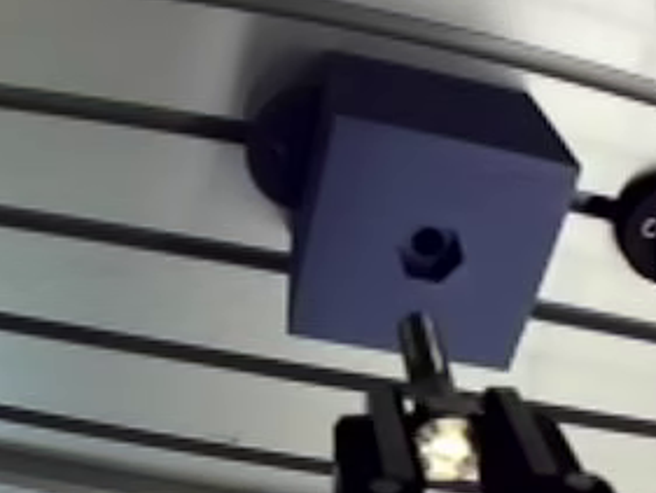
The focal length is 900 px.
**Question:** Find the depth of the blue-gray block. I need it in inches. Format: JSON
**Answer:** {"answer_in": 10.1}

